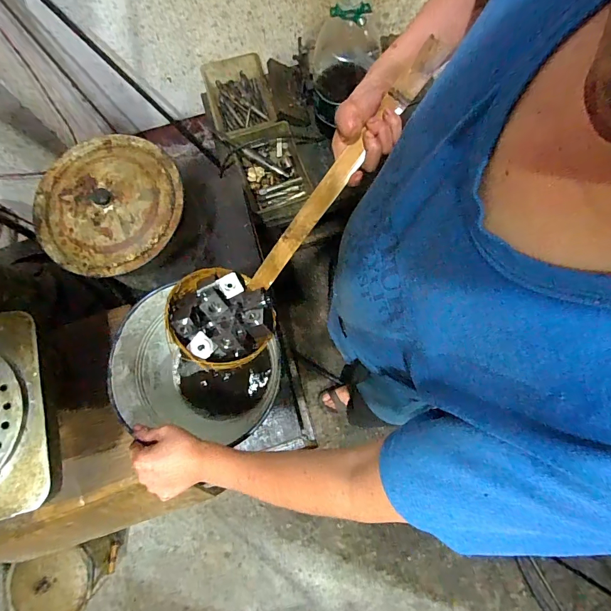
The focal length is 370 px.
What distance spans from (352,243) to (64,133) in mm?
1018

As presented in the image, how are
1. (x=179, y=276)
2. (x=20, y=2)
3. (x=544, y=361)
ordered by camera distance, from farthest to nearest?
(x=20, y=2) → (x=179, y=276) → (x=544, y=361)

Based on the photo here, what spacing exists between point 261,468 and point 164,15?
1234 mm

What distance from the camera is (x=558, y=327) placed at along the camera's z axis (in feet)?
0.651

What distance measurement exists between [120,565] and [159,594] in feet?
0.559

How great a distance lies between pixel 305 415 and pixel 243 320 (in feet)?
1.246

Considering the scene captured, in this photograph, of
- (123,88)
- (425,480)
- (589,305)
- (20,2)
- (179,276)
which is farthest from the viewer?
(123,88)

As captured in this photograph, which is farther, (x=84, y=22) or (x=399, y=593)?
(x=399, y=593)

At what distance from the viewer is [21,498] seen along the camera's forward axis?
459mm

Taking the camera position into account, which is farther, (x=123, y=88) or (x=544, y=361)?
(x=123, y=88)

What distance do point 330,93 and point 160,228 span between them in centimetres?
68.0

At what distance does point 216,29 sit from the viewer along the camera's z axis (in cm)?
112.0

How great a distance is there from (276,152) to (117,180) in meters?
0.559

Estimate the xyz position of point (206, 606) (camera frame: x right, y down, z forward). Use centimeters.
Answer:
(-34.4, 104.0, 126.8)

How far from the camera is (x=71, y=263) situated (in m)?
0.615

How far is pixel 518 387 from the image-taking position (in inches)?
8.83

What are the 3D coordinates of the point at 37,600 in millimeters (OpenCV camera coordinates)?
(-751, 828, 1029)

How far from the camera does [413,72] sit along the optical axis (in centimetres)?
41.3

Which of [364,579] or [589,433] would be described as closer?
[589,433]

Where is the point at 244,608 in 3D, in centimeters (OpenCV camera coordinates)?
(-21.1, 104.5, 126.4)

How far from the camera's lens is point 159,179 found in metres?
0.636

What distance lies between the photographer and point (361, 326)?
1.522 ft

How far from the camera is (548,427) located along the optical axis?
0.672 ft
